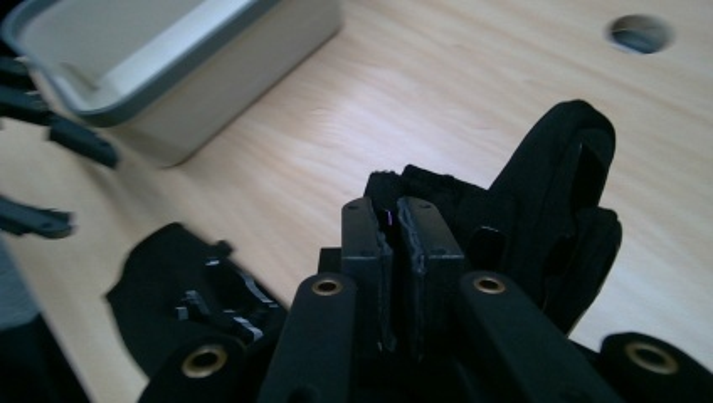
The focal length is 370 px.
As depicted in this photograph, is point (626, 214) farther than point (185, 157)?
No

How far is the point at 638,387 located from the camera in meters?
0.049

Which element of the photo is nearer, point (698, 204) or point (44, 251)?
point (698, 204)

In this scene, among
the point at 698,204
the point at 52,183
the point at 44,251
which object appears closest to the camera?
the point at 698,204

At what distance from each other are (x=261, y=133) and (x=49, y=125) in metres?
0.158

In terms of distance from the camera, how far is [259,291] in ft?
0.871

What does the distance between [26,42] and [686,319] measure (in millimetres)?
569

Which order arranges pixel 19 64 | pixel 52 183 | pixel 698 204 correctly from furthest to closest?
pixel 52 183
pixel 698 204
pixel 19 64

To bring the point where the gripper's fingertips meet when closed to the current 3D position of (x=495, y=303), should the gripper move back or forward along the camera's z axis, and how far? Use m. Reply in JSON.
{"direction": "back", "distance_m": 0.048}

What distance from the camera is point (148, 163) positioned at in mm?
344

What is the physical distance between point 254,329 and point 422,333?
199 millimetres

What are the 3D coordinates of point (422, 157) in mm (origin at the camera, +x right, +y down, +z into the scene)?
(55, -37, 303)

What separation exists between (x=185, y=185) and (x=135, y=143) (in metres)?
0.053

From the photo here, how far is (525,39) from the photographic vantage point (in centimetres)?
34.1

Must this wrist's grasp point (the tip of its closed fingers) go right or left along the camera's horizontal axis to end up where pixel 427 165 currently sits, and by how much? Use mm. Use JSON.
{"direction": "right", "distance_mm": 50}

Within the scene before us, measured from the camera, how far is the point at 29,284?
0.307 meters

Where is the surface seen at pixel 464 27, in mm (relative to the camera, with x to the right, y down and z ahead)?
(108, -172, 359)

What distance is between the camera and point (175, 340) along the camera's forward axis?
0.247m

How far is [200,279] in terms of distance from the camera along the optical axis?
0.270 m

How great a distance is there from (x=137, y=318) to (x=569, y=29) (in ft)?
1.442

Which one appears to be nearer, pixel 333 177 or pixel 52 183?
pixel 333 177

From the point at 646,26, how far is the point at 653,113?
100mm

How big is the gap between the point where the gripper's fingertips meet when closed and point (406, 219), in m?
0.019

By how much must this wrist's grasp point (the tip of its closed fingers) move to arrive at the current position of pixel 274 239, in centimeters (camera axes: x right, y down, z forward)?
(-7.3, 2.4, 17.8)

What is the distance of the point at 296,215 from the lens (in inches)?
11.69

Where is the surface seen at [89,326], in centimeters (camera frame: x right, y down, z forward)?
(-20.7, 9.8, 28.2)

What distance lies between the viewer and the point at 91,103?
35.6 centimetres
